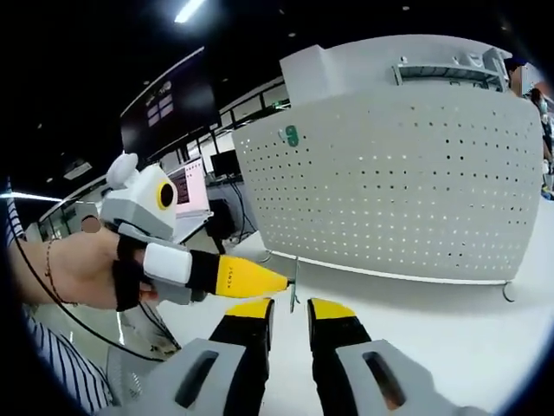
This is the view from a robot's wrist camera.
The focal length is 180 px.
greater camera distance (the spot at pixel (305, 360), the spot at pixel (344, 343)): the spot at pixel (305, 360)
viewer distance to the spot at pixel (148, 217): 5 in
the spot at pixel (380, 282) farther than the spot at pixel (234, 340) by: 11 in
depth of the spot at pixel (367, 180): 12 in
